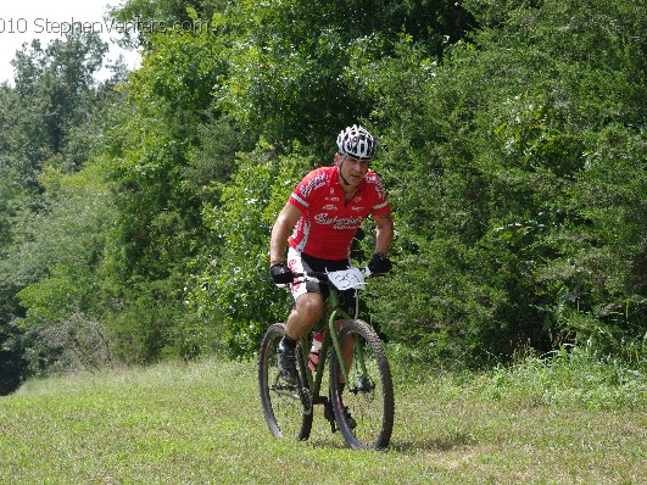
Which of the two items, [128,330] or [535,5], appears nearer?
[535,5]

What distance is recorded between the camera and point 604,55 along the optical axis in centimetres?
1789

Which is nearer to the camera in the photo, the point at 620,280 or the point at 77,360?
the point at 620,280

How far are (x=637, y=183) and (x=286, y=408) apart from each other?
380cm

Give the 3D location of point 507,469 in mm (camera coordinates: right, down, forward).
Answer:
(1139, 1407, 11074)

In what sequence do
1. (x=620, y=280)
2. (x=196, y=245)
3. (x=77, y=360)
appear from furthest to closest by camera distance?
1. (x=77, y=360)
2. (x=196, y=245)
3. (x=620, y=280)

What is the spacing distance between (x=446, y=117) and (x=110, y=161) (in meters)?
41.9

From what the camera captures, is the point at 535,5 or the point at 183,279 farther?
the point at 183,279

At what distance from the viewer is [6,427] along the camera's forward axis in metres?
16.3

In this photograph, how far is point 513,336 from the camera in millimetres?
20413

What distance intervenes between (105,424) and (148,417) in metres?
0.99

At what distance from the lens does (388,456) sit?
12.1 meters

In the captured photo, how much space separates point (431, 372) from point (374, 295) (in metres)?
2.41

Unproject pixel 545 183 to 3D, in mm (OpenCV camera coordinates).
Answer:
(2254, -601, 18189)

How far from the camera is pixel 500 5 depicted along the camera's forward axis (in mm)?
23196

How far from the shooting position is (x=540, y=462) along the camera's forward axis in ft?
37.1

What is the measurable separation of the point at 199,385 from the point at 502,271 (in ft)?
24.0

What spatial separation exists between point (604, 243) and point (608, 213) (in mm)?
976

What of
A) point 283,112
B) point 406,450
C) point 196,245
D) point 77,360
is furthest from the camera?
point 77,360

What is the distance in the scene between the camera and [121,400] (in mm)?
21399

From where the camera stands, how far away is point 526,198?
64.6ft

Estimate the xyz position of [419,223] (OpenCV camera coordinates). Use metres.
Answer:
(1.17, -0.23, 21.70)

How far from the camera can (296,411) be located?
47.9ft
